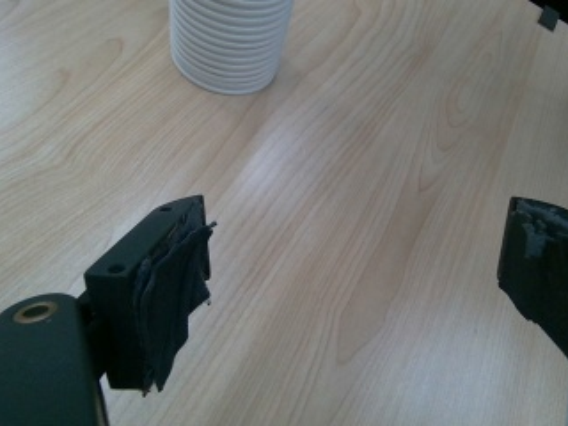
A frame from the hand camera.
Pick the farther one: pixel <483, 387> or pixel <412, 219>. Tell me briefly.
I'd go with pixel <412, 219>.
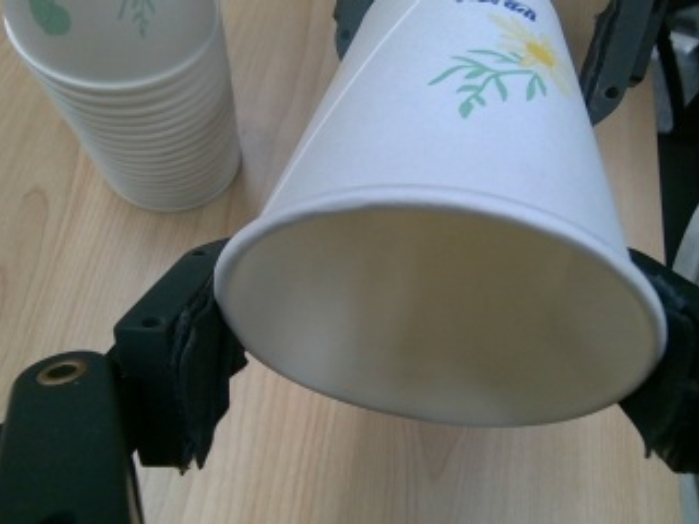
Pick the farther one: pixel <431, 169> or pixel <79, 278>. Tell me briefly.
I'd go with pixel <79, 278>.
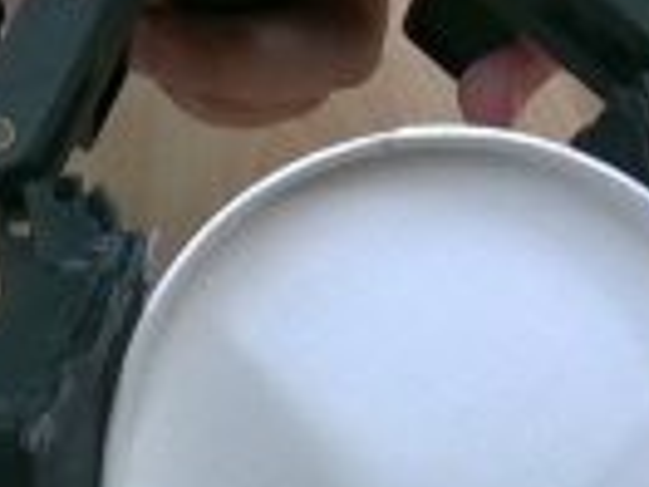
Pick the farther one: pixel <553, 361> or pixel <523, 46>. Tell me briefly.
I'd go with pixel <523, 46>.
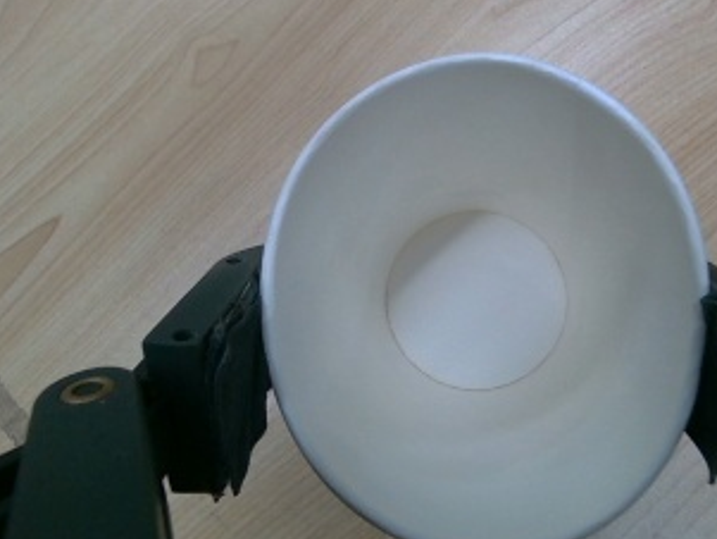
Pick the farther one: pixel <277, 63> or pixel <553, 437>. Tell me briefly.
I'd go with pixel <277, 63>.
